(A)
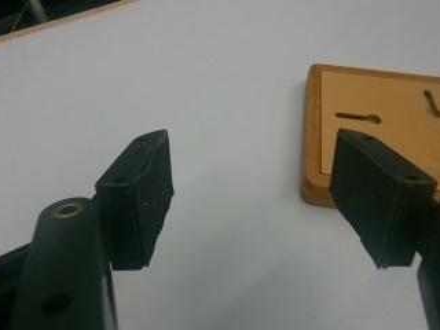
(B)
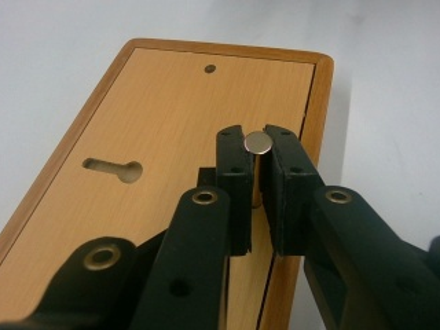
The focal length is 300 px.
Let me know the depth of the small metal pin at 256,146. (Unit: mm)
About 93 millimetres
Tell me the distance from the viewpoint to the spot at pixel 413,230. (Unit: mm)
About 116 millimetres
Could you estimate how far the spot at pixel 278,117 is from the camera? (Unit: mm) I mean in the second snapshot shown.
About 131 millimetres
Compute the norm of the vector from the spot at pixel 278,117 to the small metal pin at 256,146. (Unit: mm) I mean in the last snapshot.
About 43 millimetres
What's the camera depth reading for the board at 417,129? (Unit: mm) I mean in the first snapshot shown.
About 192 millimetres
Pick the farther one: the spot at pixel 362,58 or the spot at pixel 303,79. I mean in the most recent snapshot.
The spot at pixel 362,58
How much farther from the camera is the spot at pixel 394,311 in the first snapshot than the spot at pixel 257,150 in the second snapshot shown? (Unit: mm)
50 millimetres
